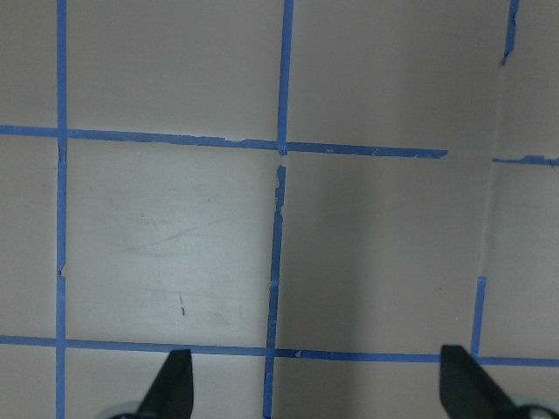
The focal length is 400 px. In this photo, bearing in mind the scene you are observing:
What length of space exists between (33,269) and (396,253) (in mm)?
413

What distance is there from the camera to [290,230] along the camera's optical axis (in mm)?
459

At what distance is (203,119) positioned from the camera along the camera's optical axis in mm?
443

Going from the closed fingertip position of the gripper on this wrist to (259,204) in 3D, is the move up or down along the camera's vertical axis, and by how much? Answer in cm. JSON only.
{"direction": "up", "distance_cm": 6.3}

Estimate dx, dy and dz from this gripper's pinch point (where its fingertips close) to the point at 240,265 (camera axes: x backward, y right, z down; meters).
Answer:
(-0.302, -0.061, 0.007)

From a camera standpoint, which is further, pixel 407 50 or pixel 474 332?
pixel 474 332

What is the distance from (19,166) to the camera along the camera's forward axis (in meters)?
0.444

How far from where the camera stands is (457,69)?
443mm

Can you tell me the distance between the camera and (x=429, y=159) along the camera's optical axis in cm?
45.4

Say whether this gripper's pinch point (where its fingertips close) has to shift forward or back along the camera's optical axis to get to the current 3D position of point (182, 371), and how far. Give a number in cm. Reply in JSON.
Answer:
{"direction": "back", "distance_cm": 2.8}

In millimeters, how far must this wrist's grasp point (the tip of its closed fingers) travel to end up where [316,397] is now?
363

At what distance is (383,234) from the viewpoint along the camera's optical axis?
0.462 meters

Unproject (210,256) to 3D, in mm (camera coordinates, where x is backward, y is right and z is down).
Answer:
(-460, -83, 54)

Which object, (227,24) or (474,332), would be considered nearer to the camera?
(227,24)

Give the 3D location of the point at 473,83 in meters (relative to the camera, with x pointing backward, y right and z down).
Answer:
(-0.445, 0.210, -0.139)

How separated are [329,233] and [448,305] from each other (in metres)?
0.165

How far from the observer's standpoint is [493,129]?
0.451 metres

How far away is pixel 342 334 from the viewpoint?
1.555 ft

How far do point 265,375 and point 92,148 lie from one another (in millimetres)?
326

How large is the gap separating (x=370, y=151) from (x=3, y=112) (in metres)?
0.404

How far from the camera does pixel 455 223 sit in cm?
46.2

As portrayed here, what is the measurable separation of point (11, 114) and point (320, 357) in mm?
440

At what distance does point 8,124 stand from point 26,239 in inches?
5.04

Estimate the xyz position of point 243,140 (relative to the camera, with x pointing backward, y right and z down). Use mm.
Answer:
(-447, -44, -76)
